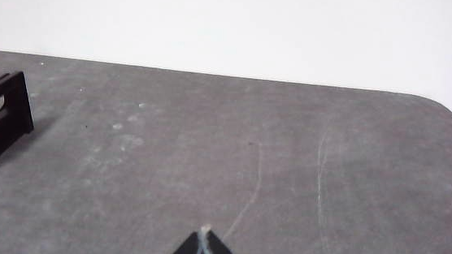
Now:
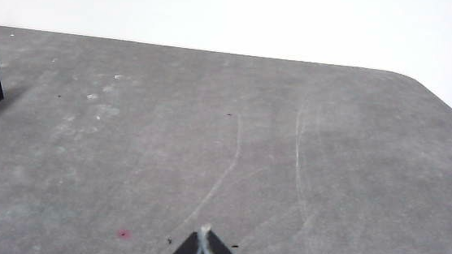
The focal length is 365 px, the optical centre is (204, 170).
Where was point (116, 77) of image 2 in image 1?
[141, 106]
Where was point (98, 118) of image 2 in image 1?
[123, 149]
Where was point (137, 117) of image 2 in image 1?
[160, 147]
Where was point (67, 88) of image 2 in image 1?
[94, 118]
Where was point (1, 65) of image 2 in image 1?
[31, 95]
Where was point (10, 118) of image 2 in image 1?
[39, 149]
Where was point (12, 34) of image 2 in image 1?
[43, 62]
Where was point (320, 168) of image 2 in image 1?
[343, 201]
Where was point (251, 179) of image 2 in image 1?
[272, 213]
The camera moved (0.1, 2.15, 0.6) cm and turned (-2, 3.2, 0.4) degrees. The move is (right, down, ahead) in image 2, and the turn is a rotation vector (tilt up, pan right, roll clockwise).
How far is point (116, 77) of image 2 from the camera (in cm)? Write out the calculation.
In image 1: (141, 106)
Lens distortion: small
Without the rotation = (141, 106) rotated by (2, -3.2, -0.4) degrees = (119, 92)
Shift in y = 92 - 77 = 15 px
Pixels from centre = 92 - 170 = -78 px
Depth = (focal length * move down - pixels from centre * move ahead) / shift = (365 * 2.15 - (-78) * 0.6) / 15 = (784.75 - (-46.8)) / 15 = 831.55 / 15 = 55.4 cm
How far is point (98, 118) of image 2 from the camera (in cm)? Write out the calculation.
In image 1: (123, 149)
Lens distortion: small
Without the rotation = (123, 149) rotated by (2, -3.2, -0.4) degrees = (101, 136)
Shift in y = 136 - 118 = 18 px
Pixels from centre = 136 - 170 = -34 px
Depth = (focal length * move down - pixels from centre * move ahead) / shift = (365 * 2.15 - (-34) * 0.6) / 18 = (784.75 - (-20.4)) / 18 = 805.15 / 18 = 44.7 cm
